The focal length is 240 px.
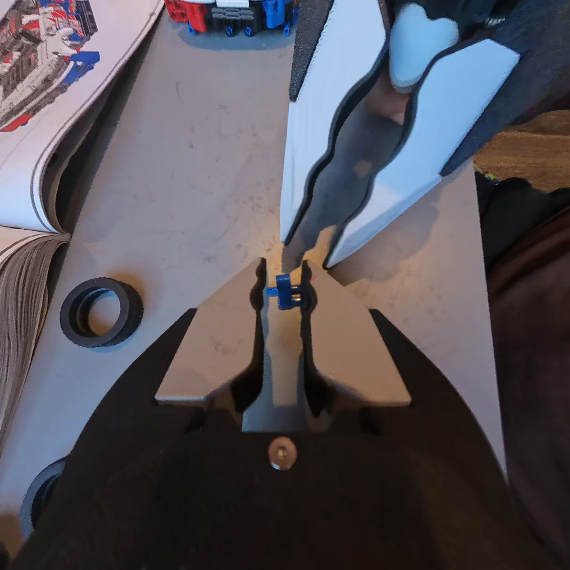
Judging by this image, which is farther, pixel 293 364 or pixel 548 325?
pixel 548 325

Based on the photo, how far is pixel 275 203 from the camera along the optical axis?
0.174 meters

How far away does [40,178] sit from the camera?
14.5 centimetres

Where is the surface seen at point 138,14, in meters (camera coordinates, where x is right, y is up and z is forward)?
(-0.128, 0.236, 0.209)

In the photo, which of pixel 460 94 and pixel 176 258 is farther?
pixel 176 258

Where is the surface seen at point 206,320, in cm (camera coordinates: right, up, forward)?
(-2.9, -1.3, 8.9)

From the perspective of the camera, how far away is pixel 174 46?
0.672 feet

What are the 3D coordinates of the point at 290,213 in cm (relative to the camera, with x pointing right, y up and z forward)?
(0.3, 3.6, 12.3)

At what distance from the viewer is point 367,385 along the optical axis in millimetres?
67

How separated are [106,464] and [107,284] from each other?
127mm

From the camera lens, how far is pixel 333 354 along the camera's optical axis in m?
0.076

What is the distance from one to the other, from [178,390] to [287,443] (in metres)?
0.033

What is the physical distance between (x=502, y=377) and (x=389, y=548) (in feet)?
0.721

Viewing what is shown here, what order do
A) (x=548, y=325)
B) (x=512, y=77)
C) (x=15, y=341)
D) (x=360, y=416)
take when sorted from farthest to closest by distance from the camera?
(x=548, y=325)
(x=15, y=341)
(x=512, y=77)
(x=360, y=416)

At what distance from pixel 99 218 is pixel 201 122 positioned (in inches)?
4.17

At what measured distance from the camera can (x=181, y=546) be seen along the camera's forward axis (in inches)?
1.53

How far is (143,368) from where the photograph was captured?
7.2 cm

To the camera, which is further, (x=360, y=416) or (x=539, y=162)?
(x=539, y=162)

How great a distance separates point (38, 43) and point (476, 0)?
12.58 inches

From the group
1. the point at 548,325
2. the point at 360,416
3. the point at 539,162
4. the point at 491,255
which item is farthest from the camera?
the point at 539,162

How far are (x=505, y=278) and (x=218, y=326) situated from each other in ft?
0.851

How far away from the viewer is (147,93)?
19.6 centimetres

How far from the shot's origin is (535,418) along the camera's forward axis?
16.8 centimetres
